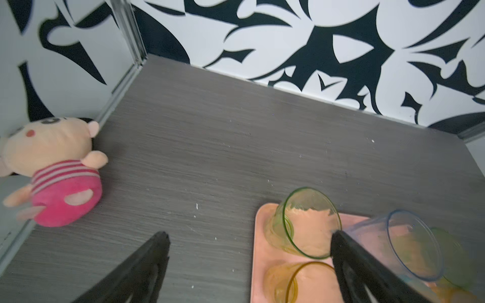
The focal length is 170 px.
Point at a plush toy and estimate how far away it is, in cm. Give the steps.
Location: (49, 146)
Endpoints: (53, 117), (53, 226)
Size in pixels = 226 - 117 = 109 px
Physical size ≈ 16.9 cm
Depth = focal length · physical size / size in pixels = 170 · 16.9 / 109 = 26.4 cm
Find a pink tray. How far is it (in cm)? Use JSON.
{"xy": [268, 256], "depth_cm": 31.7}
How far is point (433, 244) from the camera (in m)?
0.243
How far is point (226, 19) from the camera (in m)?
0.457
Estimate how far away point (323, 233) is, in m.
0.245
